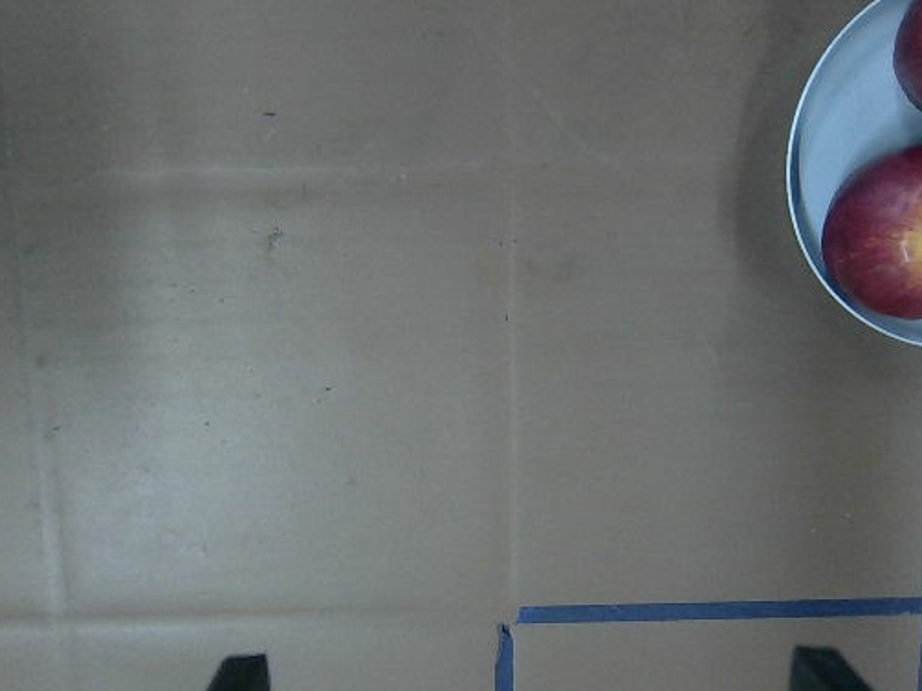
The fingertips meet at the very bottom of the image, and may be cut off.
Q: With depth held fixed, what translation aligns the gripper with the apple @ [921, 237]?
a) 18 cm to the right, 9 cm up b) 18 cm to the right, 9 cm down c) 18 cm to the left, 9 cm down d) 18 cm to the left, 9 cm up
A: a) 18 cm to the right, 9 cm up
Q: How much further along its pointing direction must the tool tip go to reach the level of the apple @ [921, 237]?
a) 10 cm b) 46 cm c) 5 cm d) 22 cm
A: d) 22 cm
